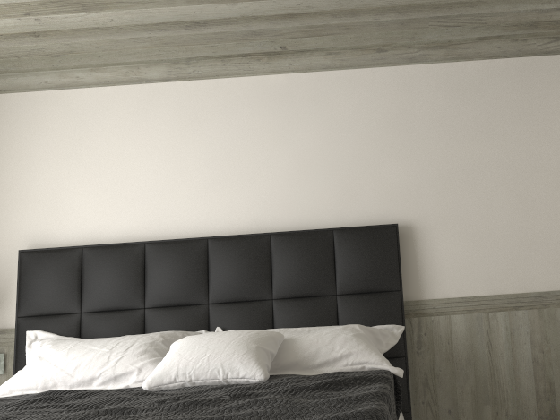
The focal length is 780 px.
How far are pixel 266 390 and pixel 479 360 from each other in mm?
1917

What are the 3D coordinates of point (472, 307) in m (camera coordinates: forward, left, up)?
(4.86, -1.21, -0.62)

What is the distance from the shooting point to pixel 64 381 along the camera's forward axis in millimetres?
4492

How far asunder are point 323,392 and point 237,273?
1795mm

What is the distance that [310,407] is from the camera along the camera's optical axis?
9.03 feet

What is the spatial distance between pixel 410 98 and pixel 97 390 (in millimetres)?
2590

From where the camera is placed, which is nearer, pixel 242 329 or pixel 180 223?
pixel 242 329

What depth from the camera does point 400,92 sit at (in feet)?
16.8

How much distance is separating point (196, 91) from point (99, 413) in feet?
8.94

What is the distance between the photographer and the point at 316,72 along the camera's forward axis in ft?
17.1

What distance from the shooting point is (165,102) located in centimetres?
534

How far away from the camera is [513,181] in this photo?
4.92 meters

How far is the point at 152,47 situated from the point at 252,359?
209 cm

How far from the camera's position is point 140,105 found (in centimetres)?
537

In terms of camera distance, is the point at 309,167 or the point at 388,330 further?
the point at 309,167

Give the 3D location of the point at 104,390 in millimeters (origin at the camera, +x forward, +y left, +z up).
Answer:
(4058, 849, -881)

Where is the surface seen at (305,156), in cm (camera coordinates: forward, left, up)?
(515, -17, 35)

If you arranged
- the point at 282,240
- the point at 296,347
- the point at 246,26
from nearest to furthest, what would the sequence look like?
1. the point at 296,347
2. the point at 246,26
3. the point at 282,240

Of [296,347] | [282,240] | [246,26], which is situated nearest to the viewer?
[296,347]

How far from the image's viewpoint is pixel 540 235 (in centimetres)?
485

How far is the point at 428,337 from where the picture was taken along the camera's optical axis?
488 cm

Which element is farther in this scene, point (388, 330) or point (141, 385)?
point (388, 330)

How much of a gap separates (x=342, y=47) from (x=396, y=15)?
613mm
